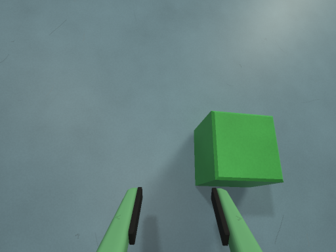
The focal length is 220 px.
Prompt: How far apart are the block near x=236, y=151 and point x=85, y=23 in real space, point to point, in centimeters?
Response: 13.3

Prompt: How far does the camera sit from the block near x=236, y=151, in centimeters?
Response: 10.2

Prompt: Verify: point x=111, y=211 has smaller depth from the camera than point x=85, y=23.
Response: yep

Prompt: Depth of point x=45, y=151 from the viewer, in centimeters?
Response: 12.0

